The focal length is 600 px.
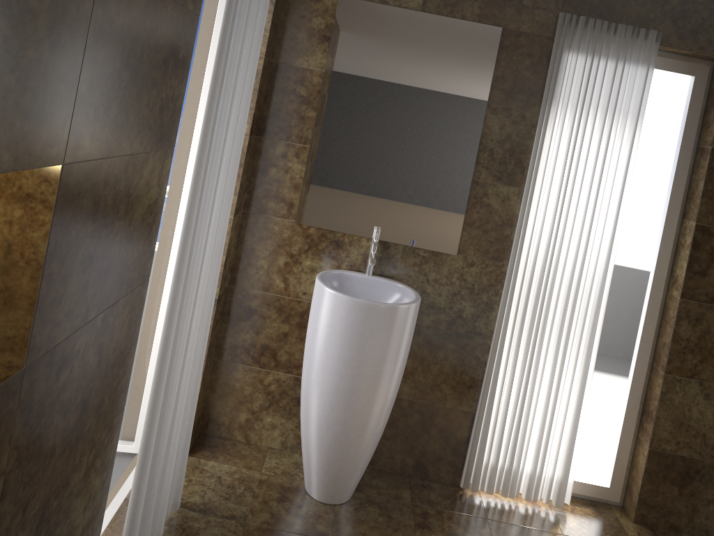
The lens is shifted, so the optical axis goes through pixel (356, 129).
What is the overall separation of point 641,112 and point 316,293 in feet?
5.52

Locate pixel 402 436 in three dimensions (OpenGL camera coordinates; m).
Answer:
(0.21, -1.44, -2.83)

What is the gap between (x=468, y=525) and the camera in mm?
2550

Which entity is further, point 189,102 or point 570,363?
point 570,363

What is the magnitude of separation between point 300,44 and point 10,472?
2.05m

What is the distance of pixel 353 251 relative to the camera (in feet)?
9.24

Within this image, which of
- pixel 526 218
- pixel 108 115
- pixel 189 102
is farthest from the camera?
pixel 526 218

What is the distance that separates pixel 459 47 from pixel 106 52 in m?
1.94

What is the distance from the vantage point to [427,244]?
2.80 meters

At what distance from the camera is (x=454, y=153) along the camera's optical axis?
9.16 feet

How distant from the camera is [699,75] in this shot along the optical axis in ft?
9.42

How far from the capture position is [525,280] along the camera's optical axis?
2.79m

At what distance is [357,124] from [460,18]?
2.25ft

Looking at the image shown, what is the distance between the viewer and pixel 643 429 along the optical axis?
287 cm

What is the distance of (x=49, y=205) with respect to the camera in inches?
40.4

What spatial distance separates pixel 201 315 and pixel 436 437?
4.56ft

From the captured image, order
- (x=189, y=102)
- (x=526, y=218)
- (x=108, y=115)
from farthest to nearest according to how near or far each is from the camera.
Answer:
1. (x=526, y=218)
2. (x=189, y=102)
3. (x=108, y=115)

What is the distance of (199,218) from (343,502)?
151 centimetres

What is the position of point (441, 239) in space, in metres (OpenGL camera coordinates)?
(0.39, -0.51, -2.80)

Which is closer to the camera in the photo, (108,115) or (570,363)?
(108,115)

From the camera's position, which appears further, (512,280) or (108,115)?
(512,280)

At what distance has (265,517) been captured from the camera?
92.8 inches

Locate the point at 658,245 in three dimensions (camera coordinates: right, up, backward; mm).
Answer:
(1452, -558, -2902)
